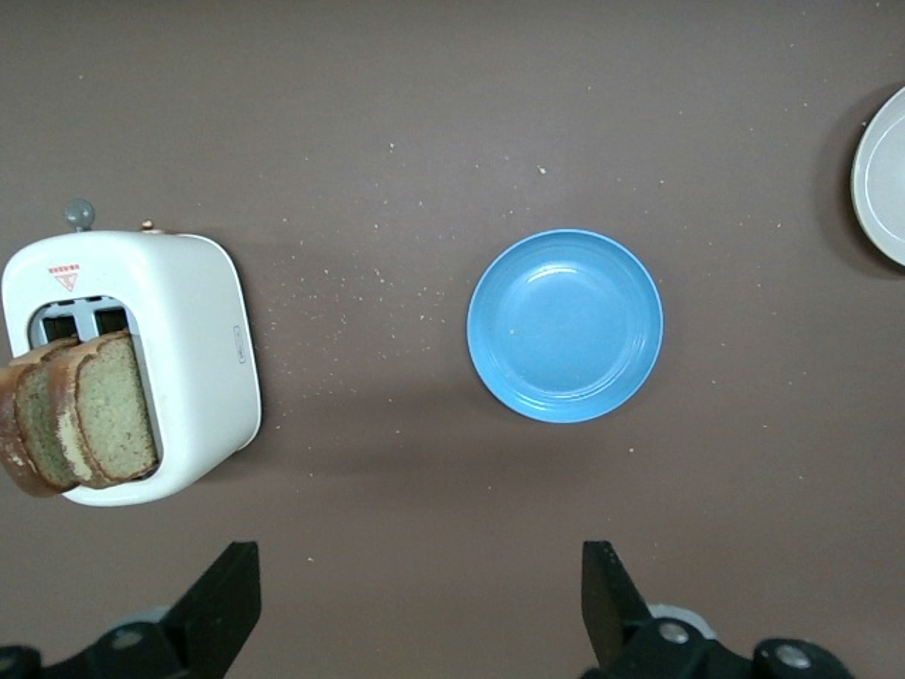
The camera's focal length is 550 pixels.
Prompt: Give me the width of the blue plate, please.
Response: 19.7cm.

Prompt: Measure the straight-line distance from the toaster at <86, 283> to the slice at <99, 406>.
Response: 10.1cm.

